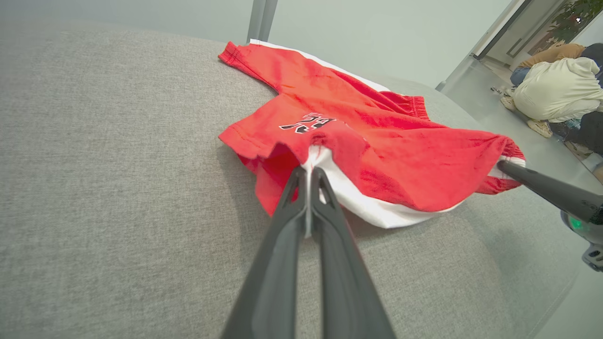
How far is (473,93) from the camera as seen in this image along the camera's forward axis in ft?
6.677

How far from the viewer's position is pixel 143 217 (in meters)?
0.136

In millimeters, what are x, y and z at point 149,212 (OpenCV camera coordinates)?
(-93, 31, 139)

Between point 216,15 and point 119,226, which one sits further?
point 216,15

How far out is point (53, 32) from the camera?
21.6 cm

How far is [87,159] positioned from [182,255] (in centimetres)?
9.1

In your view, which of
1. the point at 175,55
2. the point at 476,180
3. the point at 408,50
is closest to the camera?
the point at 476,180

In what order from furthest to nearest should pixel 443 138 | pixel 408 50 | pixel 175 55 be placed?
pixel 408 50 → pixel 175 55 → pixel 443 138

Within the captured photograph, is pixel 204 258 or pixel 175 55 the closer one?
pixel 204 258

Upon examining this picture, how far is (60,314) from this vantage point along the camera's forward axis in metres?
0.098

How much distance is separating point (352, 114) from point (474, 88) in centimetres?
261.3

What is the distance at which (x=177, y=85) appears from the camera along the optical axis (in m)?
0.219

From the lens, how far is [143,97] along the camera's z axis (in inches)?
7.64

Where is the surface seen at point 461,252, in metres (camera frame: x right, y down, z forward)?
(0.158, 0.088, 0.220)

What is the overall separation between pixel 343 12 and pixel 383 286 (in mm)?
724

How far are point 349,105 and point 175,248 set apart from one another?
0.688 feet

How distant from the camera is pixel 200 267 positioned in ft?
0.432

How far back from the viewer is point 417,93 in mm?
481

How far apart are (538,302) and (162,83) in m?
0.456

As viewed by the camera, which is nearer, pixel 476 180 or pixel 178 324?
pixel 178 324

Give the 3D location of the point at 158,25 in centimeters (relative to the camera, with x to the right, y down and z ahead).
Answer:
(-32.8, -31.5, 51.3)

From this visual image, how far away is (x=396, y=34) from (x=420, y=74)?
286 millimetres

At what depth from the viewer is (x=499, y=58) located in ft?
10.829
